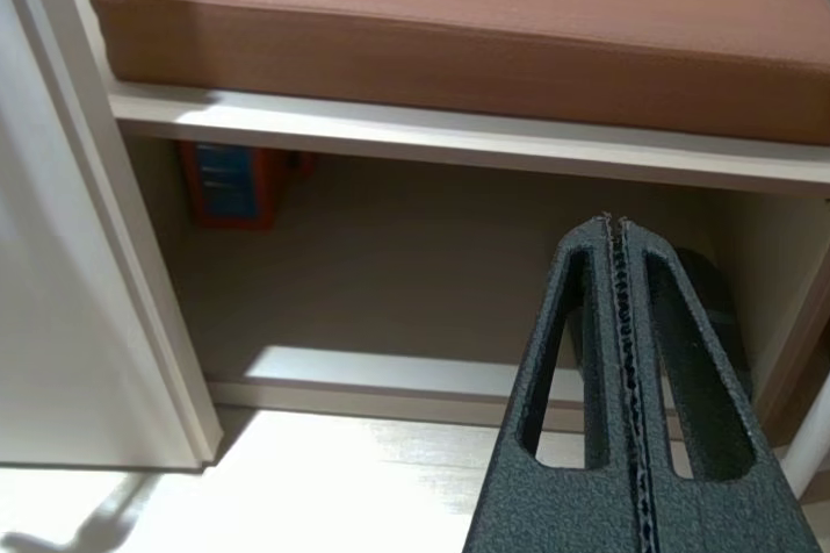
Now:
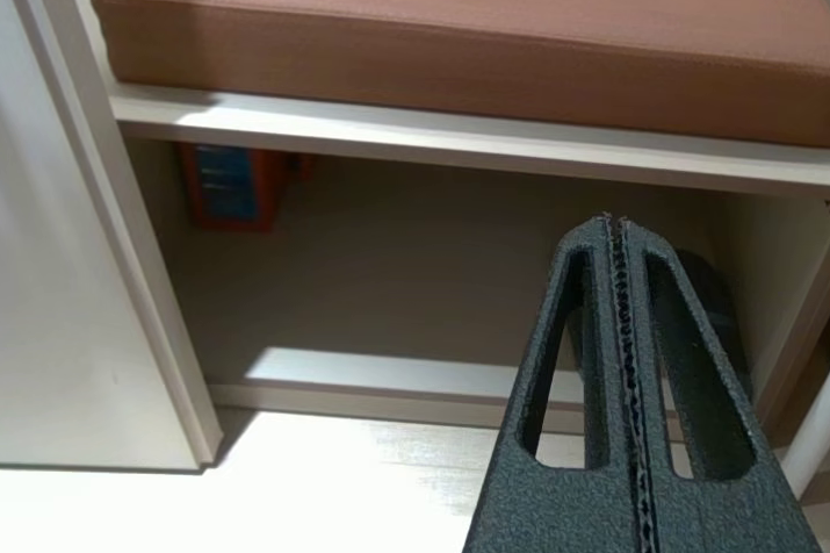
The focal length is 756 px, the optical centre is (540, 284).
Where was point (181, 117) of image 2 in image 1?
[181, 116]
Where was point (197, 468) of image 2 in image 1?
[198, 467]
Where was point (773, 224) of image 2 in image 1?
[774, 223]
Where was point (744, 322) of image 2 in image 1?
[745, 320]
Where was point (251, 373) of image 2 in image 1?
[251, 372]
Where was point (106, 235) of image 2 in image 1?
[105, 234]
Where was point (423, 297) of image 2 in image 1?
[423, 296]
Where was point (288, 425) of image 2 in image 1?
[288, 424]
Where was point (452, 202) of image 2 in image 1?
[452, 201]
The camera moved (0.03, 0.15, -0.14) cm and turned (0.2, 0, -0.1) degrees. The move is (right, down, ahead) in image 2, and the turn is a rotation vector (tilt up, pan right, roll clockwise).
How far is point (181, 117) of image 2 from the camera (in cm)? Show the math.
Match in image 1: (181, 116)
Lens distortion: small
Corrected for the turn = (181, 116) rotated by (-0.2, 0, 0.1) degrees = (182, 118)
Disparity in x = 182 - 181 = 1 px, too small to triangulate
Estimated depth ≈ 65.2 cm
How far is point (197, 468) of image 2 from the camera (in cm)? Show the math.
Match in image 1: (198, 467)
Lens distortion: small
Corrected for the turn = (198, 467) rotated by (-0.2, 0, 0.1) degrees = (197, 469)
Disparity in y = 469 - 468 = 1 px, too small to triangulate
Estimated depth ≈ 86.6 cm
